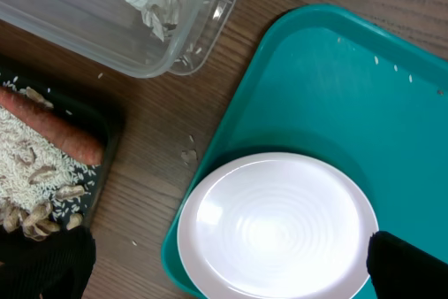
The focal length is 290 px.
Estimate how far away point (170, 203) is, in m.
0.291
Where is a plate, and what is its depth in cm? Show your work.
Location: (277, 224)
Opposite edges: (178, 226), (377, 226)
Span in the image = 377 - 178 = 199 px
Real span ≈ 18.6 cm
Depth = focal length · real span / span in the image = 290 · 18.6 / 199 = 27.1 cm
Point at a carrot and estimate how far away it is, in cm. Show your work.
Location: (71, 139)
Opposite edges: (37, 131), (50, 112)
Span in the image = √((50 - 37)² + (131 - 112)²) = 23 px
Real span ≈ 2.0 cm
Depth = focal length · real span / span in the image = 290 · 2.0 / 23 = 25.2 cm
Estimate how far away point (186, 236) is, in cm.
28.6
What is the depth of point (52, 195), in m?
0.293
